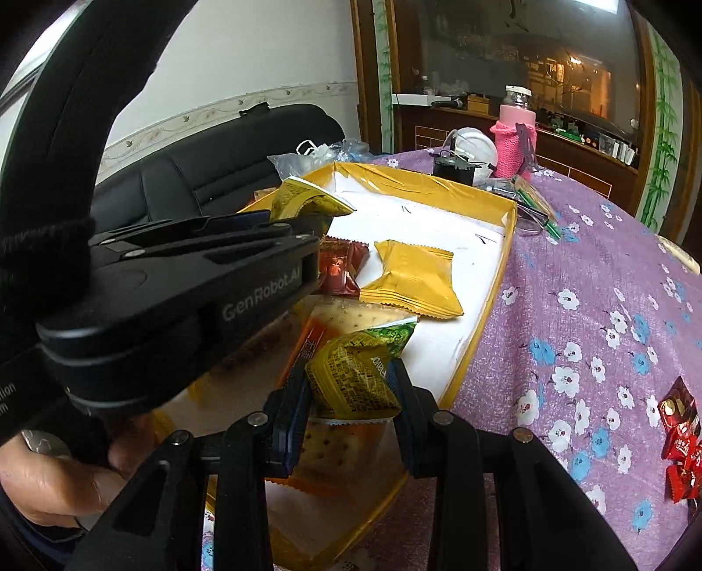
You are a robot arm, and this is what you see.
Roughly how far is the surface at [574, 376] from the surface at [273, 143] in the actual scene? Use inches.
approximately 49.8 in

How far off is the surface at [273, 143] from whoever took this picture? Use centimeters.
approximately 103.3 cm

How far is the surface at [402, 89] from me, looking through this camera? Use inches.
approximately 42.1 in

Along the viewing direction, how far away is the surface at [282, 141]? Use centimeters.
approximately 105.6 cm

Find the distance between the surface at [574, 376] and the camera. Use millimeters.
approximately 129 mm

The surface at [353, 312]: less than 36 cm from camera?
yes

